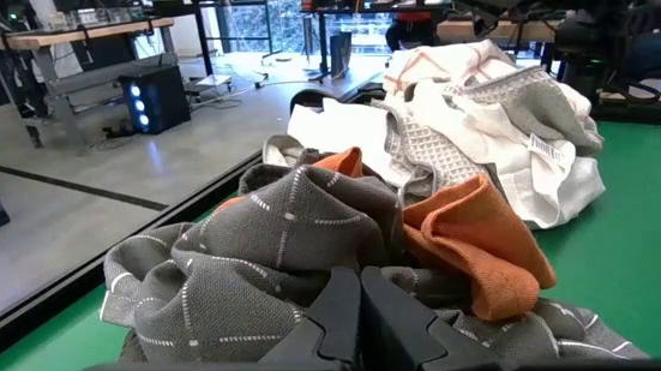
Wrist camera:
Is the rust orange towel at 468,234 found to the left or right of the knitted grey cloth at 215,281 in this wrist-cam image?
right

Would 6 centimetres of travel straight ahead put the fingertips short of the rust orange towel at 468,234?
No.

